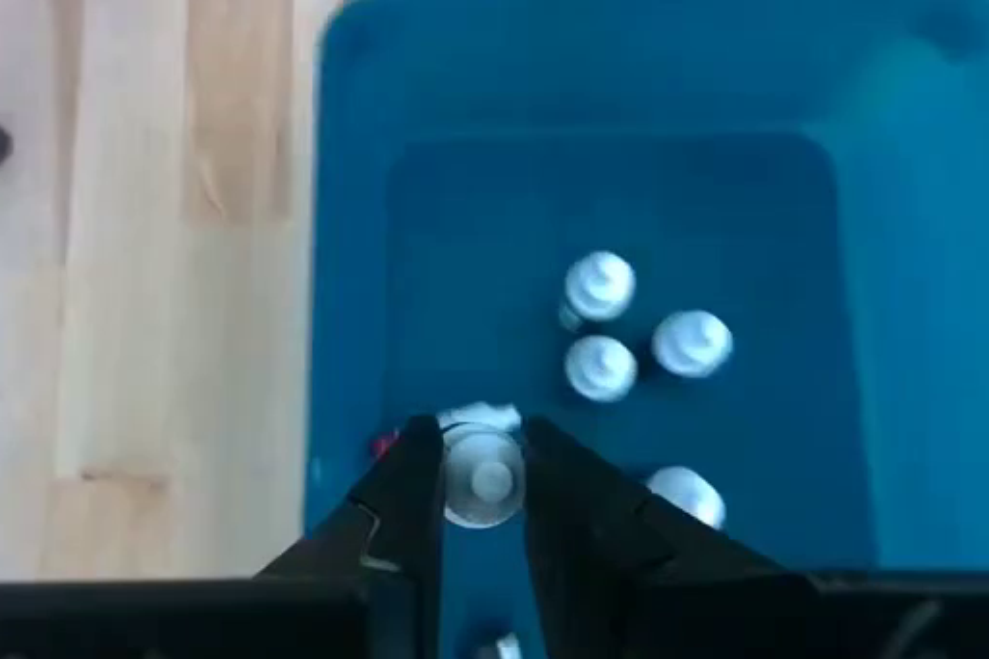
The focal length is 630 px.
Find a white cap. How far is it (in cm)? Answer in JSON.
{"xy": [691, 345], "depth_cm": 19.1}
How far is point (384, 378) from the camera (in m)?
0.220
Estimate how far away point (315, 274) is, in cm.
15.7
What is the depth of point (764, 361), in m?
0.214
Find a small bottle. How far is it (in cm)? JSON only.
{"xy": [600, 363], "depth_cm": 18.7}
